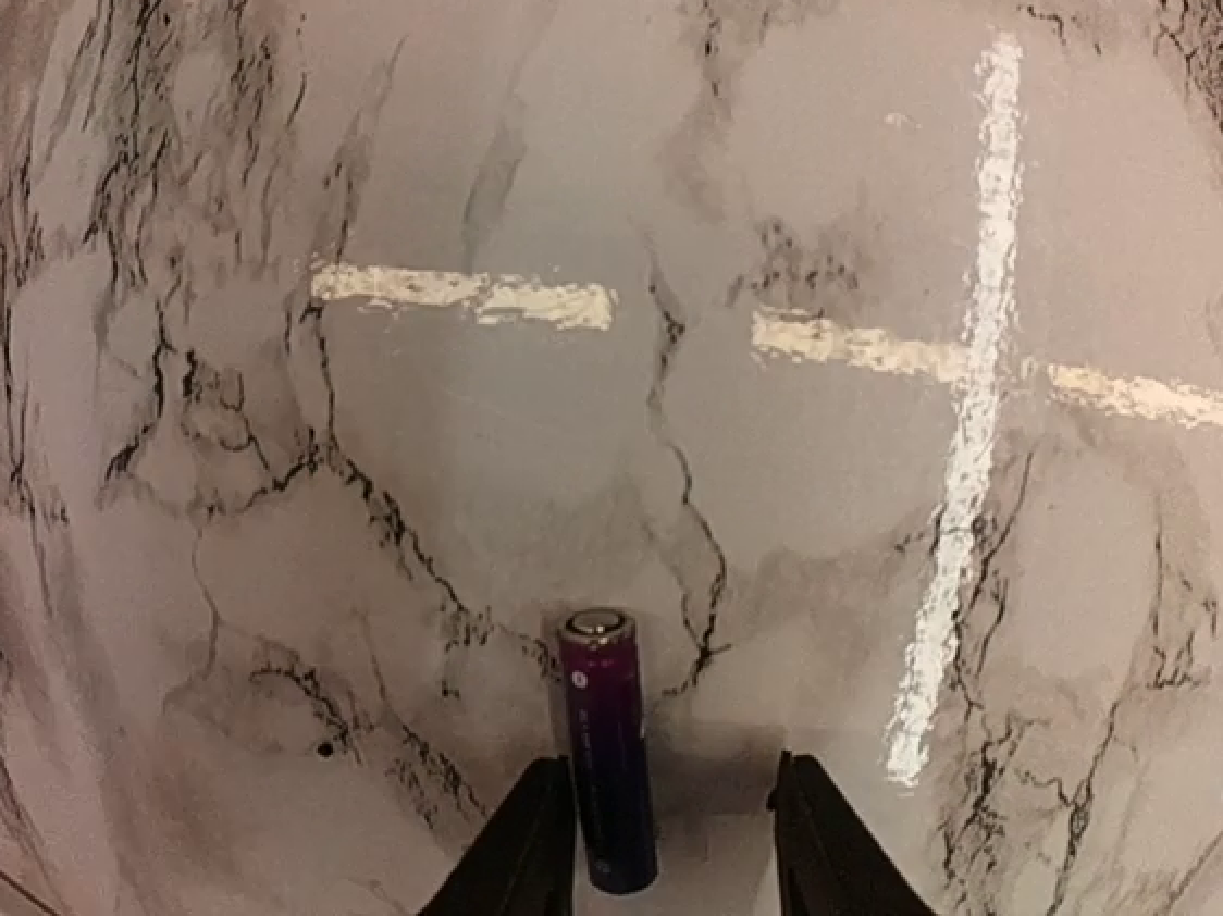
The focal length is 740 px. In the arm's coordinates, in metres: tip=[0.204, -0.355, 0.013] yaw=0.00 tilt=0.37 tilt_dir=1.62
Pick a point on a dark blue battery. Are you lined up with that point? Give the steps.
Dark blue battery: at (601, 688)
Where the gripper would land: (674, 773)
Offset right in the image ≈ -0.009 m
Offset up in the image ≈ 0.018 m
Image right, in the arm's axes = (cos(yaw), sin(yaw)) = (cos(0.00), sin(0.00)) = (1.000, 0.000)
Image up, in the arm's axes = (-sin(yaw), cos(yaw)) = (0.000, 1.000)
Move = offset right · image right + offset up · image up = -0.009 · (1.000, 0.000) + 0.018 · (0.000, 1.000) = (-0.009, 0.018) m
Goal = tip + move = (0.204, -0.355) + (-0.009, 0.018) = (0.195, -0.337) m
Length of the move = √((-0.009)² + 0.018²) = 0.02012 m
Lined up (within 0.02 m)? 0.02012 ≥ 0.02, so no
